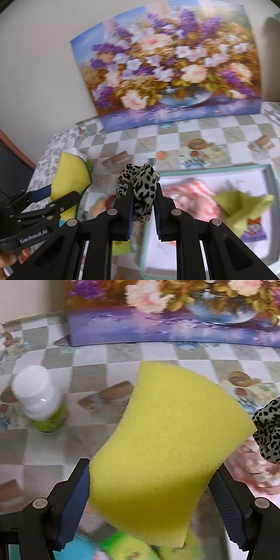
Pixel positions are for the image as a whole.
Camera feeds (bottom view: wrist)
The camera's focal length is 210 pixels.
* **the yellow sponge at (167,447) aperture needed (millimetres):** 57
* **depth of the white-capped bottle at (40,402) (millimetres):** 229
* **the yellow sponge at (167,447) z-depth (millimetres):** 106
